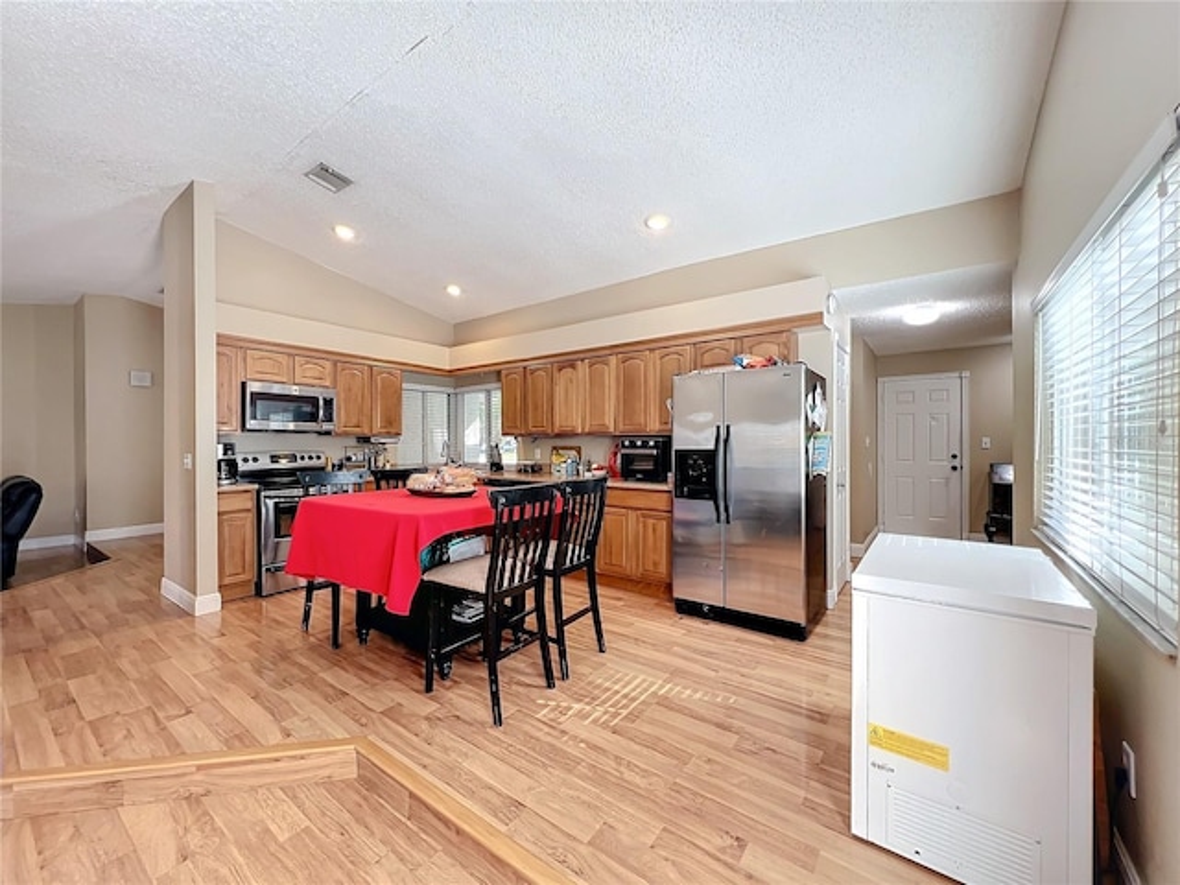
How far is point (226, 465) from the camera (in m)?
4.312
